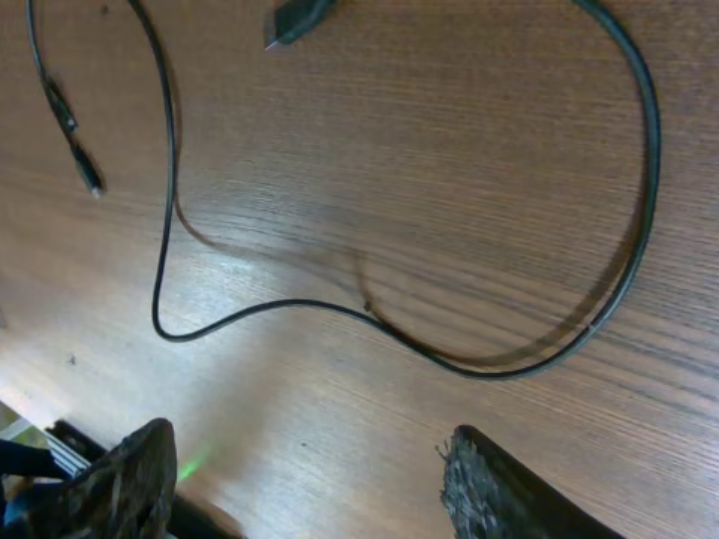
Please report the distance between the lens and the point at (445, 159). In inches, please. Roughly is fine. Spell it out.
=> eight inches
Estimate the true distance between the point at (24, 258) and the point at (542, 132). In inches, please. Roughly is fine. Spell it out.
=> nineteen inches
As seen in the photo, which lies farther from the camera: the point at (498, 487) or the point at (90, 232)?
=> the point at (90, 232)
The point at (542, 132) is how far from the camera in inches? Roughly is fine. Spell it out.
=> seven inches
